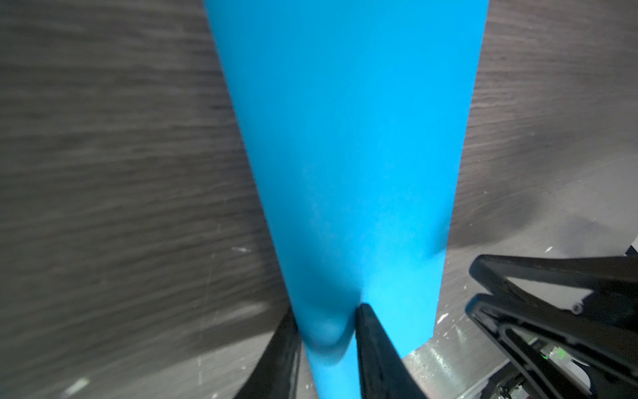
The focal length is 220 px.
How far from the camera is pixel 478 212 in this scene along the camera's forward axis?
0.407 ft

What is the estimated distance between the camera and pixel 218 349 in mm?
85

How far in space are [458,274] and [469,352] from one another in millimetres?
146

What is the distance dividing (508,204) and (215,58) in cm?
16.5

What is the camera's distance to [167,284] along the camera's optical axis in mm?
66

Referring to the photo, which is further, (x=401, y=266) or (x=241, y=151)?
(x=401, y=266)

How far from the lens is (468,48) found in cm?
7.0

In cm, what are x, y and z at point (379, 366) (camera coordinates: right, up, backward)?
(1.5, -4.6, -6.2)

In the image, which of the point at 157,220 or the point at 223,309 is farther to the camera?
the point at 223,309

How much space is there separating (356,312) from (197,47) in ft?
0.320

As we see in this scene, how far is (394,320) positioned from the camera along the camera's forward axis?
11.8 cm

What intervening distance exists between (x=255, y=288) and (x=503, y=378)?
1.406 feet

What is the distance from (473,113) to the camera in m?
0.090

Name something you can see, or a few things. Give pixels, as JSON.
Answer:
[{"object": "paper", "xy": [344, 138]}]

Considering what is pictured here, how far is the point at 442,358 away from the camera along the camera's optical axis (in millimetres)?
200

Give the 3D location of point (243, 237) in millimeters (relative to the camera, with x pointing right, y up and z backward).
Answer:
(-26, -14, -71)

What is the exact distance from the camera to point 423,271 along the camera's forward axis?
0.372 feet

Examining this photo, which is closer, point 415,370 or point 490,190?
point 490,190
